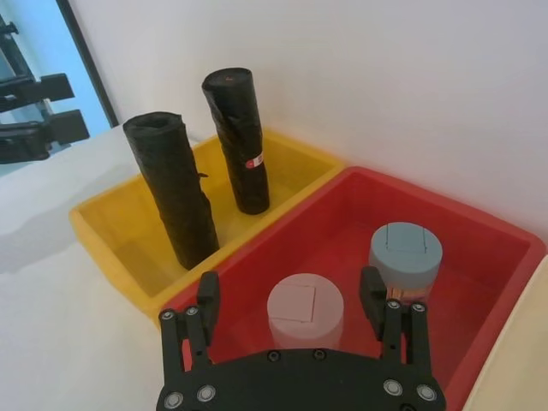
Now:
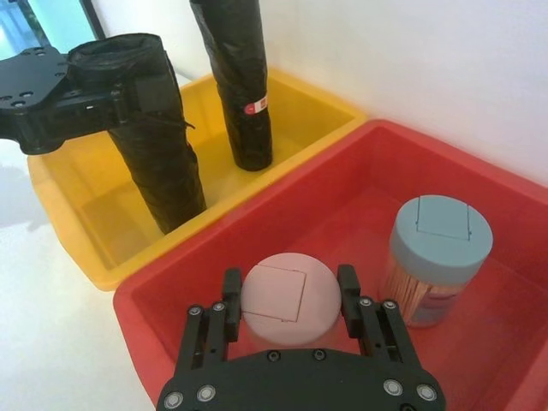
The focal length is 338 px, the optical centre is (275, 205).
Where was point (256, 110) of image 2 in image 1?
[255, 164]
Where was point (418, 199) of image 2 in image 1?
[386, 226]
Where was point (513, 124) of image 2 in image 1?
[454, 165]
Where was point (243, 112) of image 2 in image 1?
[244, 167]
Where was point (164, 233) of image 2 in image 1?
[183, 271]
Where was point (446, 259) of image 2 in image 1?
[409, 268]
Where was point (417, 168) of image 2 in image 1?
[388, 203]
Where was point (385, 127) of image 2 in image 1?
[360, 172]
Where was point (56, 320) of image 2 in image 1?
[95, 350]
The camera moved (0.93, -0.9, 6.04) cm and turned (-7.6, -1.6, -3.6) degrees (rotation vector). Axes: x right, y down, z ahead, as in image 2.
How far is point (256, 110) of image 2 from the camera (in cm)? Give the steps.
Match in image 1: (255, 164)
Lens distortion: small
With the camera's turn undone = (255, 164) rotated by (7.6, 1.6, 3.6) degrees = (268, 117)
Disparity in x = 268 - 256 = 12 px
Pixels from centre = 268 - 275 = -7 px
Depth = (focal length * move right - pixels from centre * move ahead) / disparity = (338 * 0.93 - (-7) * 6.04) / 12 = (314.34 - (-42.28)) / 12 = 356.62 / 12 = 29.7 cm
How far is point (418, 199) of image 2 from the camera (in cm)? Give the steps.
Match in image 1: (386, 226)
Lens distortion: small
With the camera's turn undone = (386, 226) rotated by (7.6, 1.6, 3.6) degrees = (396, 188)
Disparity in x = 396 - 418 = -22 px
Pixels from centre = 396 - 275 = 121 px
Depth = (focal length * move right - pixels from centre * move ahead) / disparity = (338 * 0.93 - 121 * 6.04) / (-22) = (314.34 - 730.84) / (-22) = -416.5 / (-22) = 18.9 cm
